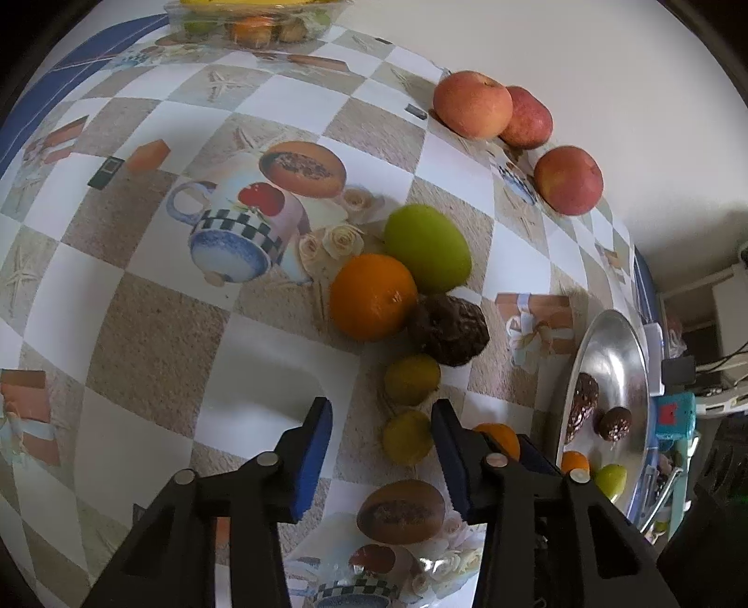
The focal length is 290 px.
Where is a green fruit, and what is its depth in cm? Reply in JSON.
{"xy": [421, 237], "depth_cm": 12.6}
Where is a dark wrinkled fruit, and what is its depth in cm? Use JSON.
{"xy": [448, 328], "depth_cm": 10.9}
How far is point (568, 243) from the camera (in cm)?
23.3
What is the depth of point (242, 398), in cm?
11.3
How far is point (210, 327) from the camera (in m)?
0.11
